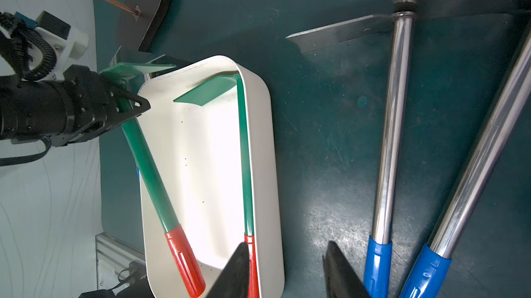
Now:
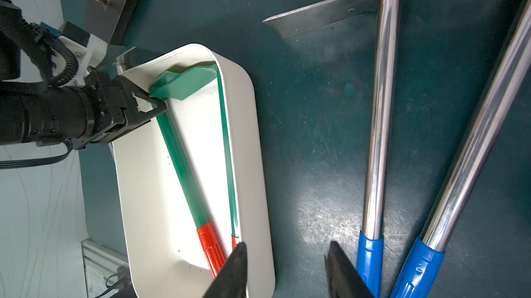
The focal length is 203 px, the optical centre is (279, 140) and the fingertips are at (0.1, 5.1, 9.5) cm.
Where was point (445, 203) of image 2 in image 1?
[452, 212]
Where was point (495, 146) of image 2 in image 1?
[500, 160]
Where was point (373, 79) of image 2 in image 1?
[386, 93]
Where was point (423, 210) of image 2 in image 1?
[431, 219]
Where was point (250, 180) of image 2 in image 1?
[266, 182]
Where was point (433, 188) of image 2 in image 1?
[441, 197]
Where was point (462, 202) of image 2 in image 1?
[468, 212]
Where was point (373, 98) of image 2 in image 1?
[385, 110]
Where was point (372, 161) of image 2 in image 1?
[383, 169]
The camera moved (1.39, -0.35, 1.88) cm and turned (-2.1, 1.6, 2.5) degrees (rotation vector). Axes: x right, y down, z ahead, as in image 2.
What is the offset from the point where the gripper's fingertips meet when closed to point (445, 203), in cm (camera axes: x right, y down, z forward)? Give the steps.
In image 1: (452, 212)
Lens distortion: small
Corrected for the turn = (452, 212) rotated by (2.1, -1.6, -2.5) degrees = (443, 195)
Parallax in y = 195 - 203 = -8 px, too small to triangulate
Estimated depth: about 19.3 cm
Right of the camera: about 15.8 cm
Down from the camera: about 5.6 cm
Offset = (right, down, depth) - fingertips = (15.8, 5.6, 19.3) - (0.1, 5.1, 9.5) = (15.7, 0.5, 9.8) cm
Would closing now pinch that exact spot? no
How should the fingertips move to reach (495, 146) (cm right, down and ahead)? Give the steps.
In image 1: (500, 160)
Lens distortion: small
Corrected for the turn = (500, 160) rotated by (2.1, -1.6, -2.5) degrees = (488, 143)
Parallax in x = 488 - 495 = -7 px, too small to triangulate
Estimated depth: about 19.1 cm
Right of the camera = (x - centre x) * depth / focal length = (495 - 279) * 19.1 / 203 = 20.3 cm
Down from the camera = (y - centre y) * depth / focal length = (146 - 140) * 19.1 / 203 = 0.6 cm
Offset = (right, down, depth) - fingertips = (20.3, 0.6, 19.1) - (0.1, 5.1, 9.5) = (20.2, -4.5, 9.6) cm
Would closing now pinch that exact spot? no
